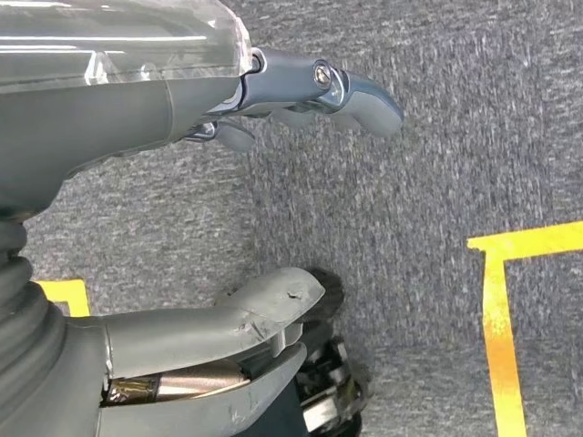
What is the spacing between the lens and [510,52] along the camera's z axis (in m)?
0.223

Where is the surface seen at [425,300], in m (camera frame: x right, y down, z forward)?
(0.083, 0.051, 0.240)

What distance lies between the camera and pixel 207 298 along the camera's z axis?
10.72 inches

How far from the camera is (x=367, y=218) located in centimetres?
24.5

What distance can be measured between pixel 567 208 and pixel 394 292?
0.110 meters

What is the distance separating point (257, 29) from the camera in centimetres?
25.5

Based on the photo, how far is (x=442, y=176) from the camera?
0.234 meters

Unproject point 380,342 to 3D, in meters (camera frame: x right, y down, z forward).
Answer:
(0.057, 0.079, 0.248)

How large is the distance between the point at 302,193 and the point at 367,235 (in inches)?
1.93

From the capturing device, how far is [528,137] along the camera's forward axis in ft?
0.731

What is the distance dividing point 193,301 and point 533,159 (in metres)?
0.233

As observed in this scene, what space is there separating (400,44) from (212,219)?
0.163 meters

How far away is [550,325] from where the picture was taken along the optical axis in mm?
225

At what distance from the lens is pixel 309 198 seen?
0.830 feet

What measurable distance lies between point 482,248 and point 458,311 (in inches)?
1.61

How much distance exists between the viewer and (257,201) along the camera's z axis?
0.261 m

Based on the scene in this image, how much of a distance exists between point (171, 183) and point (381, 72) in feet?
0.512

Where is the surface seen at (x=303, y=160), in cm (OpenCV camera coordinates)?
(0.8, -3.7, 25.3)
